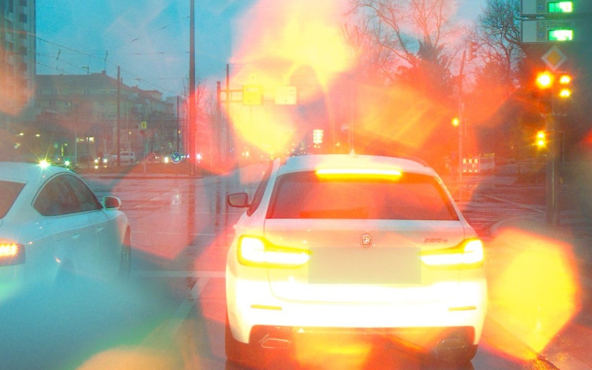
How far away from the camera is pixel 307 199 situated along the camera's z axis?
16.1 ft

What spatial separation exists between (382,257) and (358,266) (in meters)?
0.17

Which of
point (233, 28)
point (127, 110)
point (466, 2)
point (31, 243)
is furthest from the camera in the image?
point (233, 28)

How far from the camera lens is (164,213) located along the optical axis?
44683 mm

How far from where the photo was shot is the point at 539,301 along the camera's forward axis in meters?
4.85

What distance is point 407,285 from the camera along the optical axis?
192 inches

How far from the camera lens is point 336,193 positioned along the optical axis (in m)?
4.92

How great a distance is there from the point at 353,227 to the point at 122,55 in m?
45.0

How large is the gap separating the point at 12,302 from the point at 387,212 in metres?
2.56

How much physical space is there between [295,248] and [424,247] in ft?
2.67

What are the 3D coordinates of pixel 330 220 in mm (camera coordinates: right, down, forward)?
(219, 213, 4903)

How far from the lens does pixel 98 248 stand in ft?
22.8

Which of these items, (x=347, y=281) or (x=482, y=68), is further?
(x=482, y=68)

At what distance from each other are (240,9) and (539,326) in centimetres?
6534

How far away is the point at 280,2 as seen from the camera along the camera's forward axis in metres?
67.7

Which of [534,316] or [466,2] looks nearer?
[534,316]

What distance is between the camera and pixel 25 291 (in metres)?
5.38

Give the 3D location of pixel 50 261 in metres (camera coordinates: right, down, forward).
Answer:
(-1.76, 0.52, 5.58)

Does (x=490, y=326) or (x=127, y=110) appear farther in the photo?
(x=127, y=110)

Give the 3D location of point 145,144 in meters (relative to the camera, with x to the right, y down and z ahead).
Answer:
(-8.61, -2.24, 44.37)

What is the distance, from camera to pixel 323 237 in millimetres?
4881

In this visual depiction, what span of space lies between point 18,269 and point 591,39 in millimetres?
13825

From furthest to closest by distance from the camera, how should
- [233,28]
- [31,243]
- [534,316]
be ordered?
1. [233,28]
2. [31,243]
3. [534,316]
